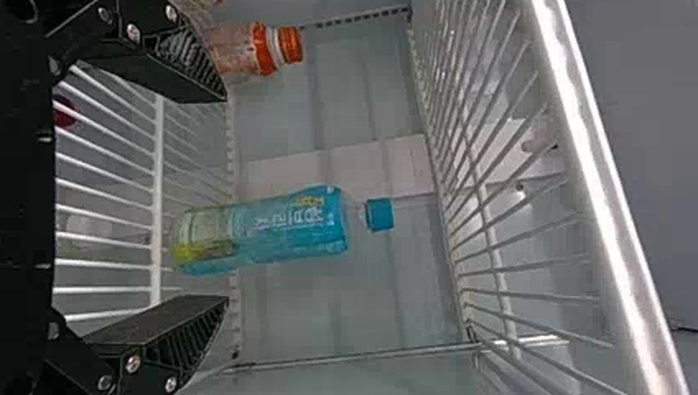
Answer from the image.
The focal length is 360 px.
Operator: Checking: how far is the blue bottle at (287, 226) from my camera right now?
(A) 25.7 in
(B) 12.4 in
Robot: B
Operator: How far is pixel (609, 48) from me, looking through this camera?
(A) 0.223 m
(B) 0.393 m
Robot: B
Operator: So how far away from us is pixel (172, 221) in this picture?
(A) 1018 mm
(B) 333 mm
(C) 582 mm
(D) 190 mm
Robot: B
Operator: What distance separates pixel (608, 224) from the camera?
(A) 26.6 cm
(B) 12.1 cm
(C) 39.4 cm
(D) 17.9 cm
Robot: B
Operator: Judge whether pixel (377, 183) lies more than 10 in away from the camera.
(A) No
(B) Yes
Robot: B
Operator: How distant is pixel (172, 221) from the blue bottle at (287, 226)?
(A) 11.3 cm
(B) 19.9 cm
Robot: A
